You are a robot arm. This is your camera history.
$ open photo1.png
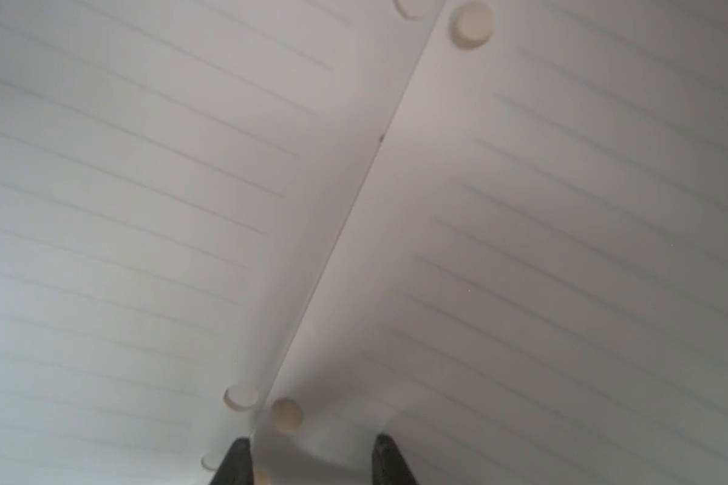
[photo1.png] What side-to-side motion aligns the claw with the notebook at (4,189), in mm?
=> left: 69
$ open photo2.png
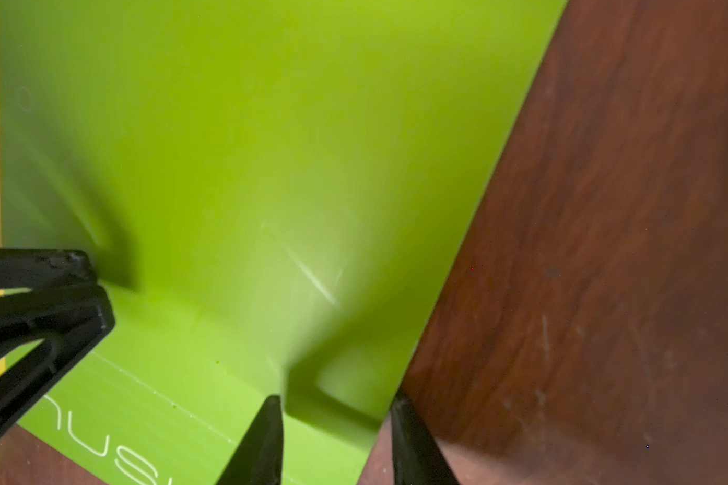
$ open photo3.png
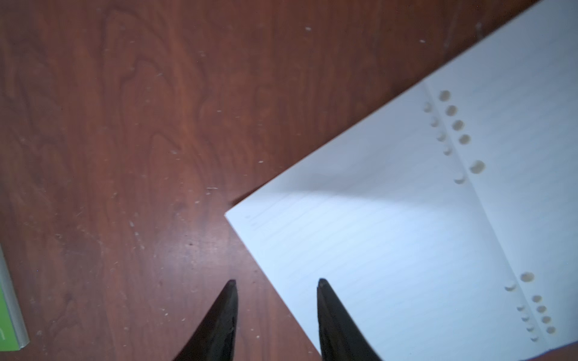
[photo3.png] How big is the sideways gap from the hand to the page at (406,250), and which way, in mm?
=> right: 87
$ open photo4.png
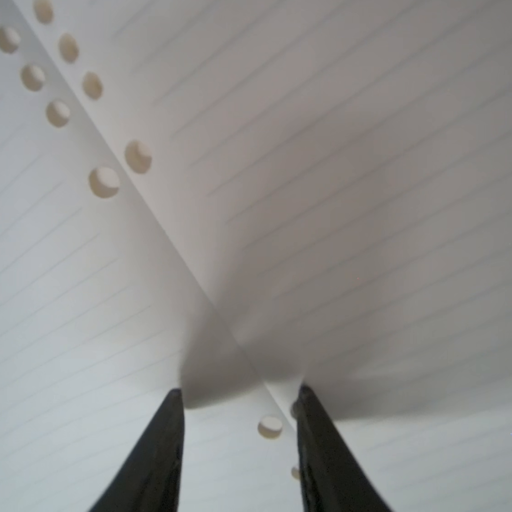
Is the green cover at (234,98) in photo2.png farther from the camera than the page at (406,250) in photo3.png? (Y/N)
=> N.
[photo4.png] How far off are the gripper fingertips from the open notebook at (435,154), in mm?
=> 84
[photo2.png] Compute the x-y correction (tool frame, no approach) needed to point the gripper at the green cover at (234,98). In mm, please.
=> left: 28 and up: 74
